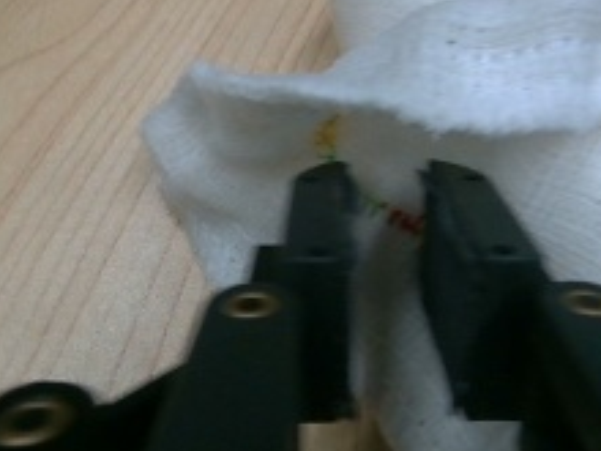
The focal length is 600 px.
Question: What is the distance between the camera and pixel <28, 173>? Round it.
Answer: Approx. 13 centimetres

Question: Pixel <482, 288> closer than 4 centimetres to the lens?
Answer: No

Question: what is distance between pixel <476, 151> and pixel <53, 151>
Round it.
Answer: Approx. 9 centimetres

